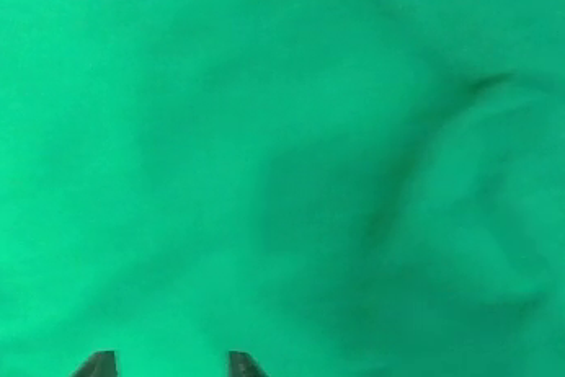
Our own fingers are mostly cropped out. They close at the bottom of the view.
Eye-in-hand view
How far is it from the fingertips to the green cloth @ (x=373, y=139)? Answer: Approx. 7.2 centimeters
